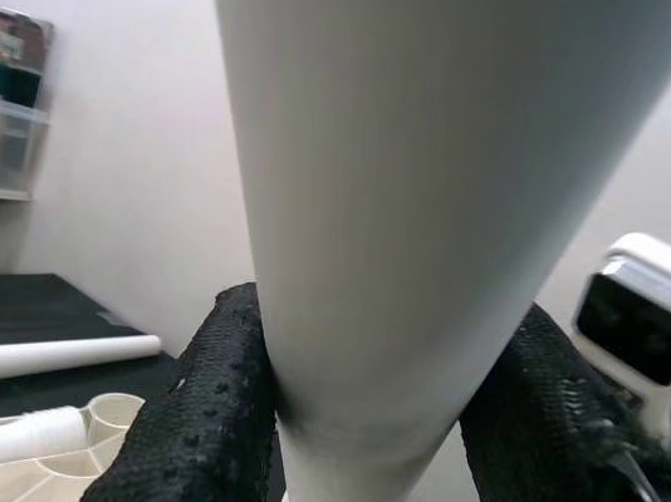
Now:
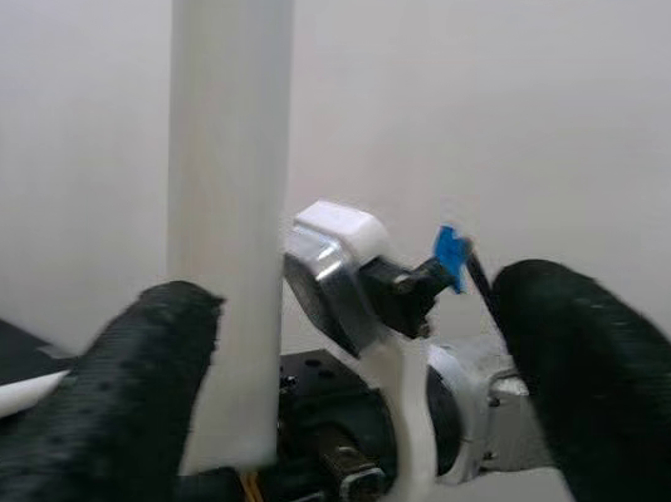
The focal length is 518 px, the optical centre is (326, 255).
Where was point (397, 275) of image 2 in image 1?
moved
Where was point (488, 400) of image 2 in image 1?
hidden
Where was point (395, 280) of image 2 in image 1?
moved
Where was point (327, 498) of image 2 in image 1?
moved
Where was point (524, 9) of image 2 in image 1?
hidden
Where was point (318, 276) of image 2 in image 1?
moved
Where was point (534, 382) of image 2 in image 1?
on the gripper
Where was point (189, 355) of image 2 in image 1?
on the gripper
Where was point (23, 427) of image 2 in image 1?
on the gripper
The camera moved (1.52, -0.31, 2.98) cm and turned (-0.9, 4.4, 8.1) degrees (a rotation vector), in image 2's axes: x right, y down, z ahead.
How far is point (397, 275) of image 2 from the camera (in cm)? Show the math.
Match in image 1: it moved, so can't triangulate
Estimated depth: about 15.4 cm
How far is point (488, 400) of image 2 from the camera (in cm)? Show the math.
Match in image 1: hidden, so can't triangulate
Estimated depth: about 21.1 cm
